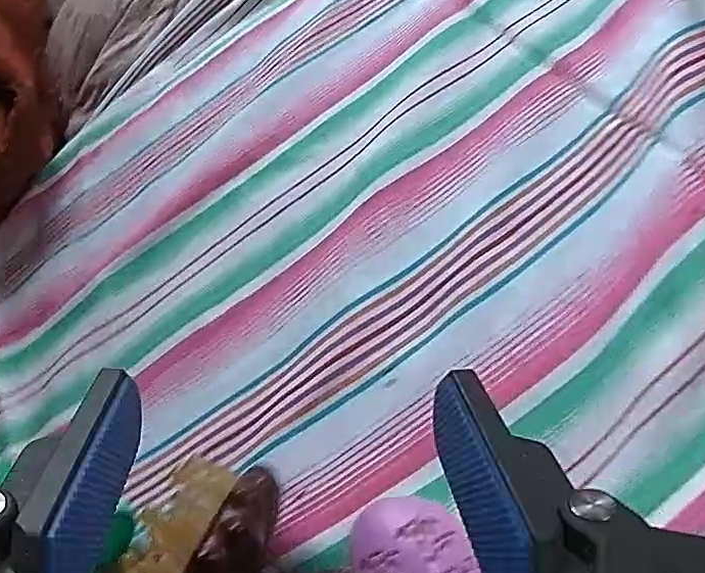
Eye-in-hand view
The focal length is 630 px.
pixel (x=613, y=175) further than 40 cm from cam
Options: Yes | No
No
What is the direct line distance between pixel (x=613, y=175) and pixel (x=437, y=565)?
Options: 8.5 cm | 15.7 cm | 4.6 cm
15.7 cm
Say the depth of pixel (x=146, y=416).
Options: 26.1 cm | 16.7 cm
26.1 cm
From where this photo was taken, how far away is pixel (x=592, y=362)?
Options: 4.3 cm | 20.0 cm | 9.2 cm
20.0 cm
